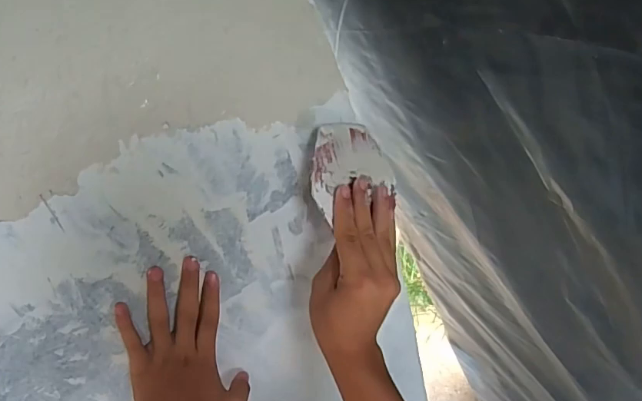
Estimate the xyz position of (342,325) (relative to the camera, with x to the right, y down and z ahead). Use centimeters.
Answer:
(1.8, 10.2, 38.0)

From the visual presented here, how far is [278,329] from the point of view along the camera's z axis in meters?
0.473

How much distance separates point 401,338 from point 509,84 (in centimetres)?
34.5

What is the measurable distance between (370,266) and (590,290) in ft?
1.157

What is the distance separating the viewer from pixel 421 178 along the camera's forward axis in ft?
2.231

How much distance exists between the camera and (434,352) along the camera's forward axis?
1.734 m

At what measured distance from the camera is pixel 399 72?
536mm

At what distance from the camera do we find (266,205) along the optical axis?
0.424 meters

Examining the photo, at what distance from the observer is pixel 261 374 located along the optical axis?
0.473m

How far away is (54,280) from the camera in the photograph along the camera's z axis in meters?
0.327

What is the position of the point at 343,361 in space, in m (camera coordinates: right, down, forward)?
(0.021, 0.135, 0.382)

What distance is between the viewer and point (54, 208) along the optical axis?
0.315m

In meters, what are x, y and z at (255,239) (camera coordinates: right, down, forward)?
(-0.059, 0.036, 0.427)

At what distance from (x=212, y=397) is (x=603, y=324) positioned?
20.62 inches

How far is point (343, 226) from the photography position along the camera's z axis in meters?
0.392
